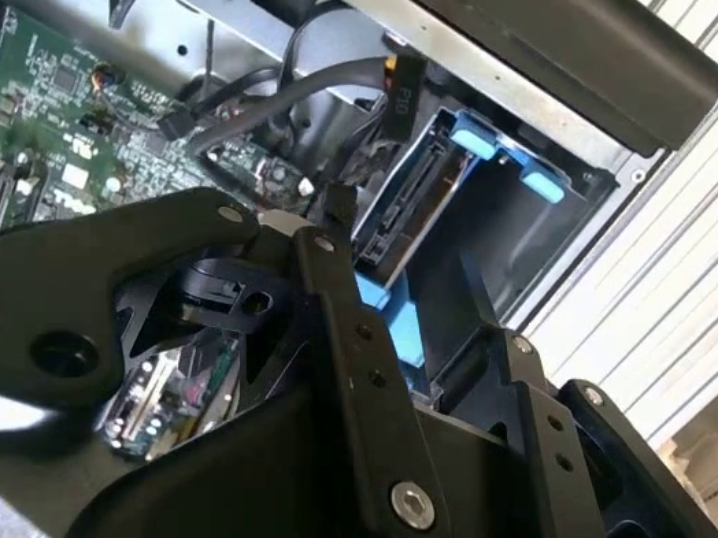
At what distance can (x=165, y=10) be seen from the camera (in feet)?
1.01

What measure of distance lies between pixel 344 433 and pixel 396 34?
134 millimetres

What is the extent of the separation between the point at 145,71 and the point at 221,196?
0.833 feet

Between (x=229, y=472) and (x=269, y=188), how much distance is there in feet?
0.94

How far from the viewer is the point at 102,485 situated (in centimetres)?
6.3

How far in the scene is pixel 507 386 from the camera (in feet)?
0.34

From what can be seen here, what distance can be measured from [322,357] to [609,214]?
0.485ft

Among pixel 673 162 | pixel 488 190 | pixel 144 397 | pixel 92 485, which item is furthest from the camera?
pixel 144 397

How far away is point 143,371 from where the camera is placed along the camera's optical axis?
387mm

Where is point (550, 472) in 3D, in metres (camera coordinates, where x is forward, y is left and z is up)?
(0.080, -0.028, -0.030)

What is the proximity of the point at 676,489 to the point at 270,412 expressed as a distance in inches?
2.87

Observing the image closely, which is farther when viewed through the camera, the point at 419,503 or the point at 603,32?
the point at 603,32

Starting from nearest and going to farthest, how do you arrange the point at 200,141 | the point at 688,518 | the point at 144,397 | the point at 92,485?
the point at 92,485 → the point at 688,518 → the point at 200,141 → the point at 144,397

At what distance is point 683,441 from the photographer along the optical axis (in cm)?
58.4

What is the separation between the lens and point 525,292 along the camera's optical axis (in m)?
0.21

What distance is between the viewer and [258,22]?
0.23 m

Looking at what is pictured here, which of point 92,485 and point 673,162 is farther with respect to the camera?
point 673,162

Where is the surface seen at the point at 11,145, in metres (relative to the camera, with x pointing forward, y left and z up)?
(0.327, 0.208, 0.074)

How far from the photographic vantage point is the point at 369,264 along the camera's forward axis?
0.22 meters

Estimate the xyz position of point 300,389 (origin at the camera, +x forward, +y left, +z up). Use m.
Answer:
(0.083, 0.009, -0.018)

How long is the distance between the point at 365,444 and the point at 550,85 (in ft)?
0.47

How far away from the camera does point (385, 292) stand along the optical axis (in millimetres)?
219

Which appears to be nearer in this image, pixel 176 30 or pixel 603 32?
pixel 603 32
